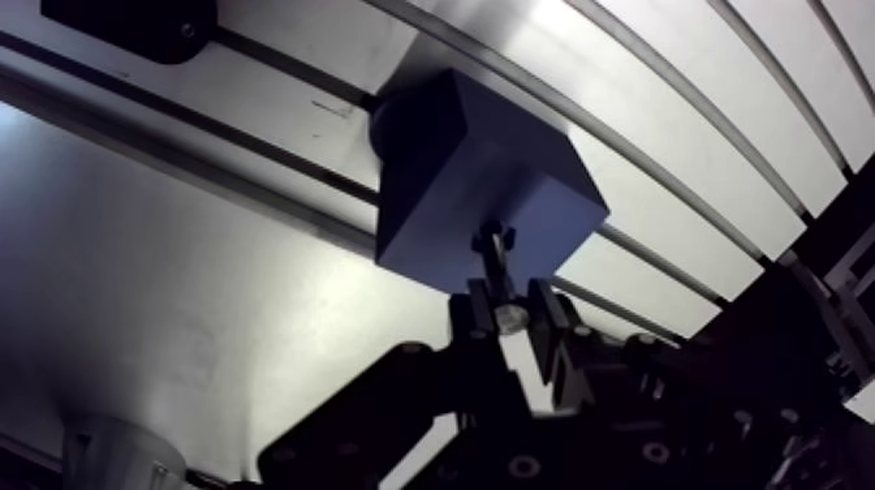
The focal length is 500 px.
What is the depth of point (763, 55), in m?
0.224
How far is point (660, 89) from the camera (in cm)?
23.5
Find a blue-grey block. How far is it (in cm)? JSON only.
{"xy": [481, 166], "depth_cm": 18.6}
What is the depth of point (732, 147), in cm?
25.7
